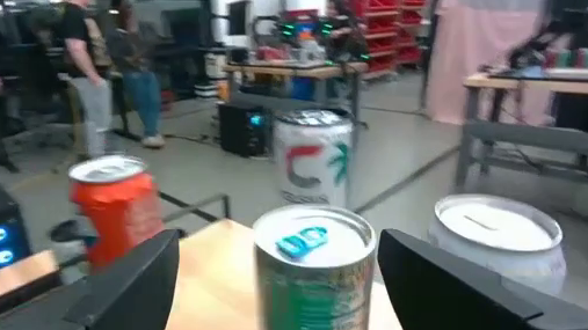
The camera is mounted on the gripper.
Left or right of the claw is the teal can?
Right.
